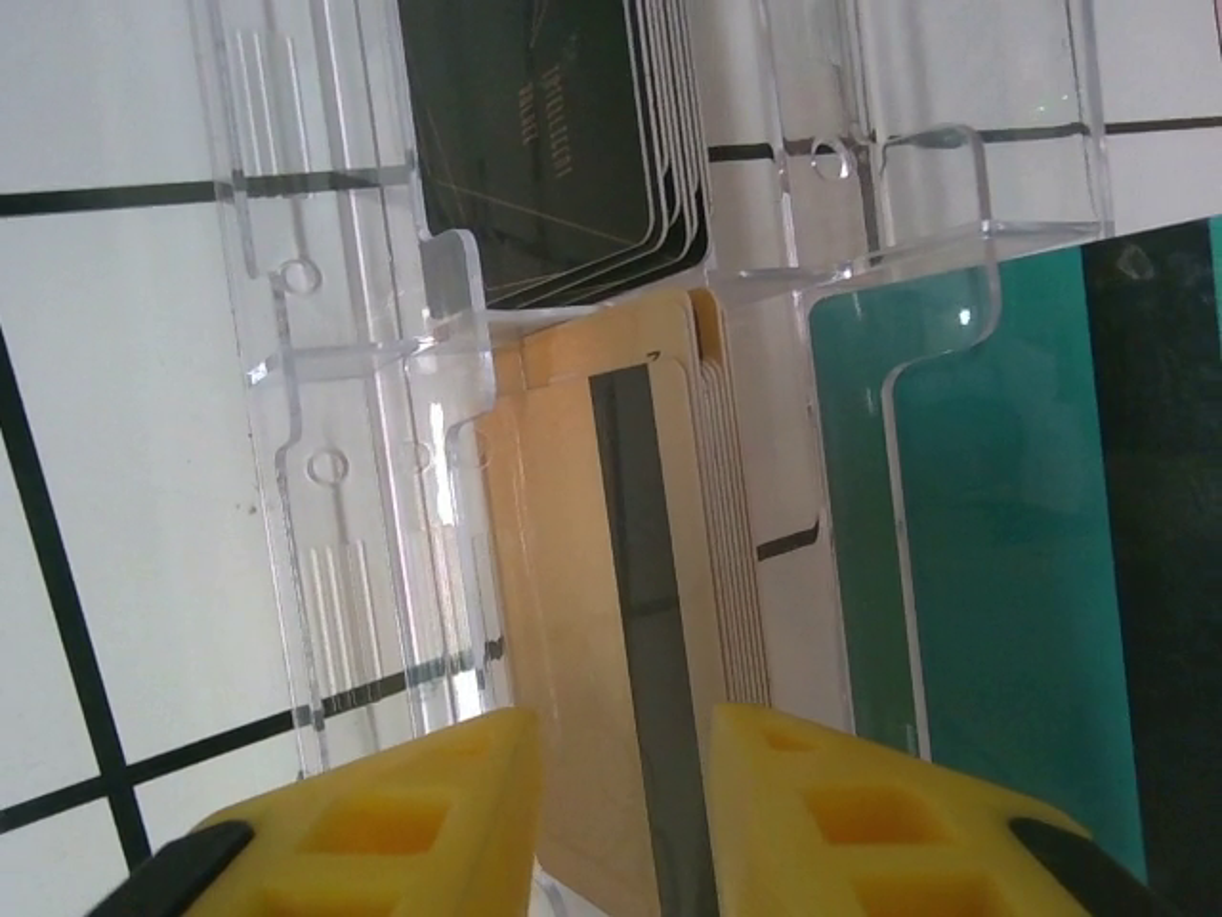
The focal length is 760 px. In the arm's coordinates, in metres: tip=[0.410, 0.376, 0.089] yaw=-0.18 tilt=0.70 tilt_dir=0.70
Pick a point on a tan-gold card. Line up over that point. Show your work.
Tan-gold card: pixel (573, 631)
Spot straight below the gripper: (533, 693)
Error right in the picture ~ 0.004 m
Error up in the picture ~ 0.011 m
Picture right, in the arm's axes = (cos(yaw), sin(yaw)) = (cos(-0.18), sin(-0.18)) = (0.984, -0.179)
Picture up, in the arm's axes = (-sin(yaw), cos(yaw)) = (0.179, 0.984)
Move = error right * picture right + error up * picture up = 0.004 * (0.984, -0.179) + 0.011 * (0.179, 0.984) = (0.006, 0.010) m
Target = tip + move = (0.410, 0.376) + (0.006, 0.010) = (0.416, 0.386) m
Length of the move = sqrt(0.006**2 + 0.010**2) = 0.012 m
Already lined up (within 0.02 m)? 0.012 < 0.02, so yes
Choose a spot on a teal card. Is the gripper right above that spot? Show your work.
Teal card: pixel (1012, 575)
Spot straight below the gripper: (533, 693)
Error right in the picture ~ 0.048 m
Error up in the picture ~ 0.019 m
Picture right, in the arm's axes = (cos(yaw), sin(yaw)) = (cos(-0.18), sin(-0.18)) = (0.984, -0.179)
Picture up, in the arm's axes = (-sin(yaw), cos(yaw)) = (0.179, 0.984)
Move = error right * picture right + error up * picture up = 0.048 * (0.984, -0.179) + 0.019 * (0.179, 0.984) = (0.051, 0.010) m
Target = tip + move = (0.410, 0.376) + (0.051, 0.010) = (0.461, 0.386) m
Length of the move = sqrt(0.051**2 + 0.010**2) = 0.052 m
Lined up (within 0.02 m)? 0.052 >= 0.02, so no
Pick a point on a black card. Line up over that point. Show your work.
Black card: pixel (545, 134)
Spot straight below the gripper: (533, 693)
Error right in the picture ~ -0.006 m
Error up in the picture ~ 0.079 m
Picture right, in the arm's axes = (cos(yaw), sin(yaw)) = (cos(-0.18), sin(-0.18)) = (0.984, -0.179)
Picture up, in the arm's axes = (-sin(yaw), cos(yaw)) = (0.179, 0.984)
Move = error right * picture right + error up * picture up = -0.006 * (0.984, -0.179) + 0.079 * (0.179, 0.984) = (0.008, 0.079) m
Target = tip + move = (0.410, 0.376) + (0.008, 0.079) = (0.418, 0.455) m
Length of the move = sqrt(0.008**2 + 0.079**2) = 0.079 m
Already lined up (within 0.02 m)? 0.079 >= 0.02, so no
